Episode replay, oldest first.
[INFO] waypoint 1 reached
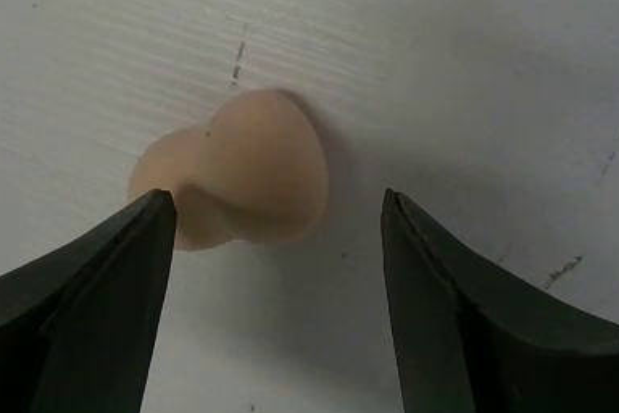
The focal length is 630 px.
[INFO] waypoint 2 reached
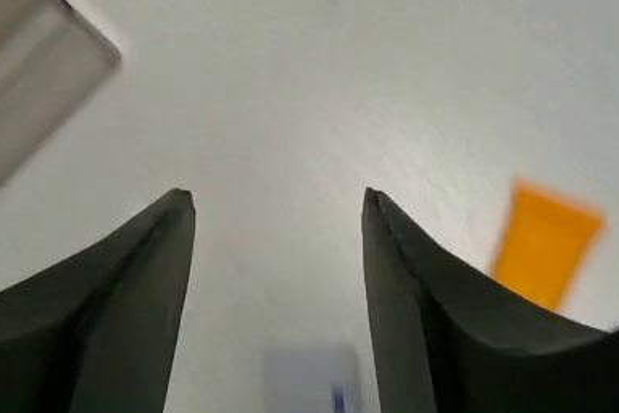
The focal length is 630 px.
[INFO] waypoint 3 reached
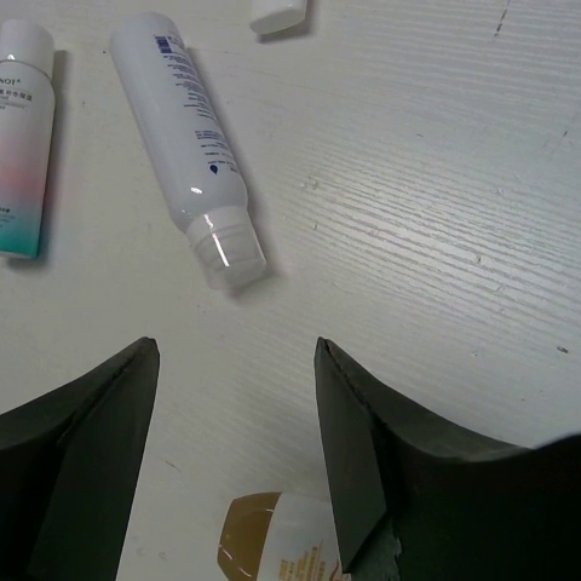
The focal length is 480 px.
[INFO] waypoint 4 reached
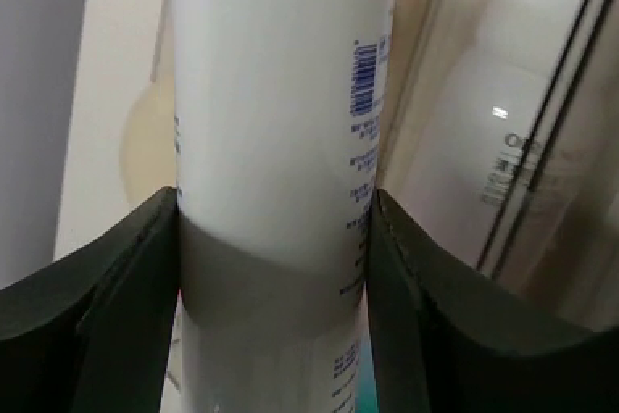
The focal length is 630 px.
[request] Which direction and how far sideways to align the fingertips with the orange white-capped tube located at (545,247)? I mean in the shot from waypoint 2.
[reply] 0.123 m to the right
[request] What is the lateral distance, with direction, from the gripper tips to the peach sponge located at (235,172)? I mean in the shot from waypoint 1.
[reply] 0.009 m to the left
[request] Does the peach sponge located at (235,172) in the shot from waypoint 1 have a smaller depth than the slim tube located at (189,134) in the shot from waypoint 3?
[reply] yes
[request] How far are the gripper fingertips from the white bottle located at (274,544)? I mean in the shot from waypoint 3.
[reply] roughly 0.122 m
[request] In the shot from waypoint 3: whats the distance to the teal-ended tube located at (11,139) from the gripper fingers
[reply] roughly 0.249 m
